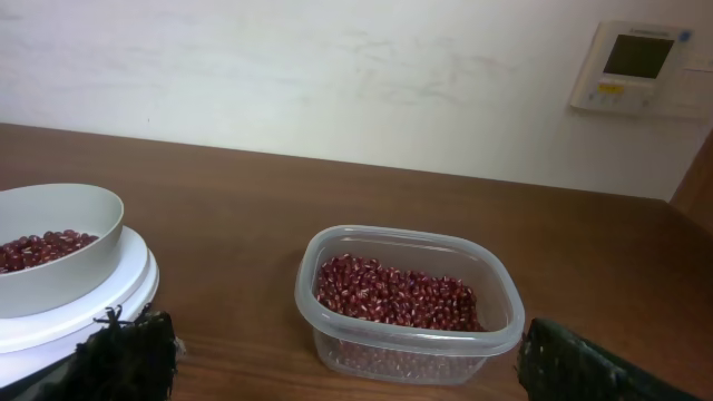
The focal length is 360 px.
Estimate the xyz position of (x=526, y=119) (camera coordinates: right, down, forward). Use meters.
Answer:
(0.278, -0.129, 0.578)

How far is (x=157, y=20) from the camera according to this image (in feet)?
1.761

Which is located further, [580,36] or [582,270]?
[580,36]

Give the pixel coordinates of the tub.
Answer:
(407, 333)

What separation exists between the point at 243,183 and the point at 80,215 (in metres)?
0.231

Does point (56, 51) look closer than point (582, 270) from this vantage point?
No

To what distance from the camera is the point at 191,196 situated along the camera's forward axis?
1.562ft

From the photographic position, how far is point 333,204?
499 millimetres

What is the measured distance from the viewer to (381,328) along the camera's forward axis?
0.225m

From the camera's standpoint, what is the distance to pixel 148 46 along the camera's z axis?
554 mm

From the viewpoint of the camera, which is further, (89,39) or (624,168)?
(624,168)

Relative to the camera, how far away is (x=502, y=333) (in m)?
0.232

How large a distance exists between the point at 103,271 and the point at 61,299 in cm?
3.0

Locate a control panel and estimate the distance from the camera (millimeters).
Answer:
(635,67), 518 millimeters

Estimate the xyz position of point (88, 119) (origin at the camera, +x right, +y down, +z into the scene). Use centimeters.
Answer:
(-45.5, -13.8, 61.6)

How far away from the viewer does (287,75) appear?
1.856ft

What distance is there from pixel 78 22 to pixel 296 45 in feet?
1.096

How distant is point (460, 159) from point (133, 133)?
1.862 feet

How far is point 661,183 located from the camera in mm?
615
